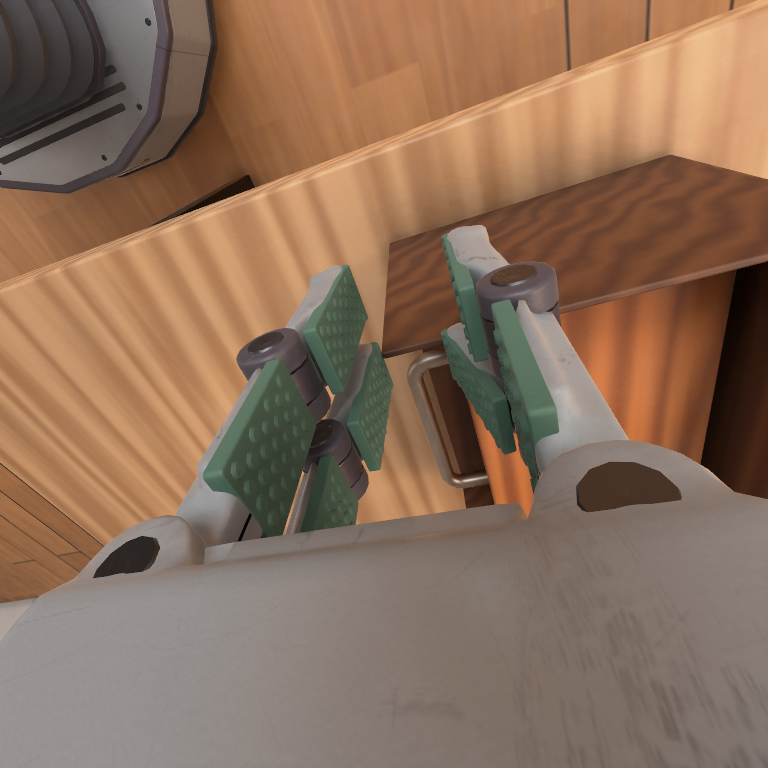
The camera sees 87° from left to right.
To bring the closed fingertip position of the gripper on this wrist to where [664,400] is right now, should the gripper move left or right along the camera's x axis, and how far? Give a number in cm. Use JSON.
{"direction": "right", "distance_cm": 13.5}

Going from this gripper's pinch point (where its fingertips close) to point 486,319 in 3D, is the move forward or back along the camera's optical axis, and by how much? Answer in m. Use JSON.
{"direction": "back", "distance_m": 0.043}

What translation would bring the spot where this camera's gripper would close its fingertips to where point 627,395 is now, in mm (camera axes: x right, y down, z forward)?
(115, 19, 80)

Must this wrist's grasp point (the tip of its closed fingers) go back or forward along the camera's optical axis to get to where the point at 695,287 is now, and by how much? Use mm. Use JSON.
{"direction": "forward", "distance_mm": 45}

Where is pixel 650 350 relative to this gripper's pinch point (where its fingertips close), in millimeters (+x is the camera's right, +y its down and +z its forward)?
(116, -3, 64)

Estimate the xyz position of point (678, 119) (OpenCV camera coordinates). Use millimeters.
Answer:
(153, -137, 211)

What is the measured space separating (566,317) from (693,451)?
124 mm

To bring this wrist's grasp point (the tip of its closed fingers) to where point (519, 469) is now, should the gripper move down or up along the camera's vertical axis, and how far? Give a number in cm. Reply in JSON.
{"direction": "down", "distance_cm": 6.4}

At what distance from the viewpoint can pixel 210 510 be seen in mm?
62

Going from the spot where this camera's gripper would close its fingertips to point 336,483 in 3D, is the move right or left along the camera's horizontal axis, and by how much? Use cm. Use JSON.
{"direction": "left", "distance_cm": 2.1}

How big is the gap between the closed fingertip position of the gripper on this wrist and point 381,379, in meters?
0.021

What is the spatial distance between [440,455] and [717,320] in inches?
6.47

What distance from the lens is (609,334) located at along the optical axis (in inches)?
7.38

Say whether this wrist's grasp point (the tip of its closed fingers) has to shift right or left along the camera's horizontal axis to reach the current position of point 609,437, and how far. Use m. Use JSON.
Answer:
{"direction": "right", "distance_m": 0.018}

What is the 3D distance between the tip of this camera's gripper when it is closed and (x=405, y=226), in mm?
145

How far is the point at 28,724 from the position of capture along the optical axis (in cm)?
3.5

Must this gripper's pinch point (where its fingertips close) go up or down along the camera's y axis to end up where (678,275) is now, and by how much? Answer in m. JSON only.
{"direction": "up", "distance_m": 0.021}

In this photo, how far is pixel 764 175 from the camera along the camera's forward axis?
224mm

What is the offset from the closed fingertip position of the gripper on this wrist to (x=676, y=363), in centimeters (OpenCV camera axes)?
(13.1, 0.3, 6.7)
